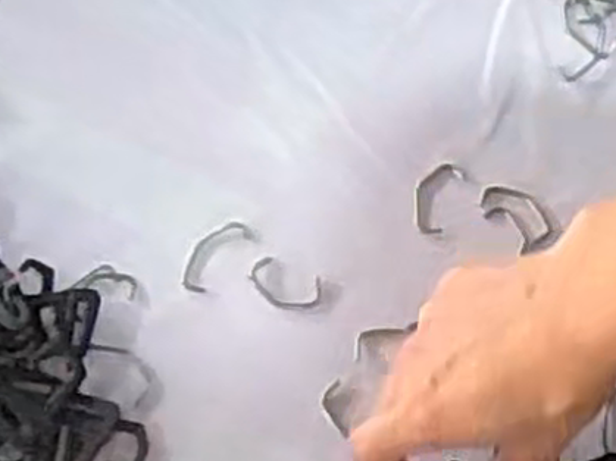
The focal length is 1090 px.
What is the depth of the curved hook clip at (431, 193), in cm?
49.3
